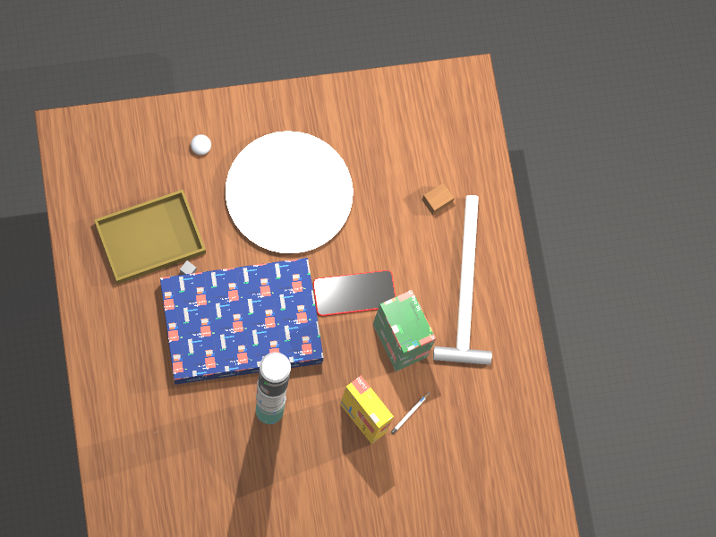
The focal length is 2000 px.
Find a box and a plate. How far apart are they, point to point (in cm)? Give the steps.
Box: pixel (240, 319), depth ≈ 378.1 cm
Plate: pixel (289, 191), depth ≈ 390.0 cm
Gap across the image ≈ 26.2 cm
Depth gap = 390.0 − 378.1 = 11.9 cm
Total distance = √(gap across the image² + depth gap²) = √(26.2² + 11.9²) = 28.8 cm
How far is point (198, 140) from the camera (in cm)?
387.7
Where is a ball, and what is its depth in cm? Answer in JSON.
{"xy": [200, 144], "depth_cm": 387.5}
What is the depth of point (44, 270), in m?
4.609
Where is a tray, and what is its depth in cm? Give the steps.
Location: (149, 236)
Opposite edges: (105, 252), (194, 221)
Apparent size = √((194 − 105)² + (252 − 221)²) = 94 px
Real size ≈ 18.1 cm
Depth = focal length × real size ÷ apparent size = 2000 × 18.1 ÷ 94 = 385.1 cm
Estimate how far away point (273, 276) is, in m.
3.807
